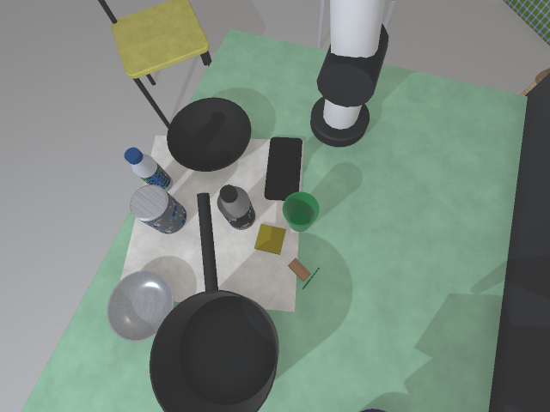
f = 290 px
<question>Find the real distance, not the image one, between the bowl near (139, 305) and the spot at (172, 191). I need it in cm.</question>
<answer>25.2 centimeters</answer>
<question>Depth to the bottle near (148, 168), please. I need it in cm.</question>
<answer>57.8 centimeters, roughly.</answer>
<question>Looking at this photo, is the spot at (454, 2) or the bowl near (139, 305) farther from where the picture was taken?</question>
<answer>the spot at (454, 2)</answer>
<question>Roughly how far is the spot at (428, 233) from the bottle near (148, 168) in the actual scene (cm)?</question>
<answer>It's about 58.7 centimeters.</answer>
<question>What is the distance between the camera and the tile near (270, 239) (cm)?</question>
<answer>Roughly 61.7 centimeters from the viewpoint.</answer>
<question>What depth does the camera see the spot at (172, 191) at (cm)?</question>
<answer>Estimated at 67.4 centimeters.</answer>
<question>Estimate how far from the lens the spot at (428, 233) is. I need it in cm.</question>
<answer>Roughly 60.8 centimeters from the viewpoint.</answer>
